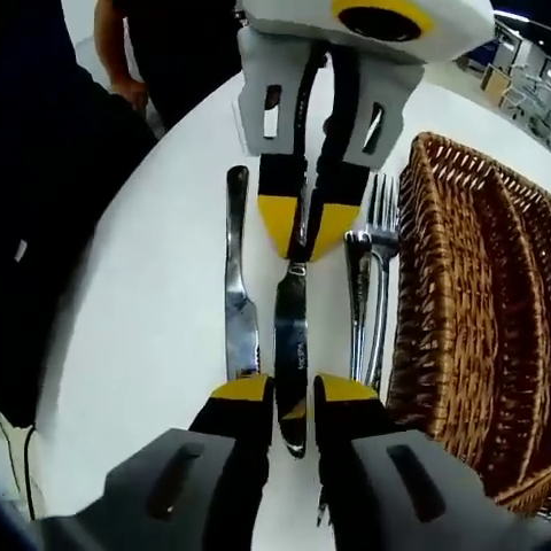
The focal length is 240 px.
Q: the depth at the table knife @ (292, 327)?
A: That's 5.3 inches.
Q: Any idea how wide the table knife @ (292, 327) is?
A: It measures about 0.7 inches.
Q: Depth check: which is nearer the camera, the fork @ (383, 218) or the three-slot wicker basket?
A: The three-slot wicker basket is the nearer one.
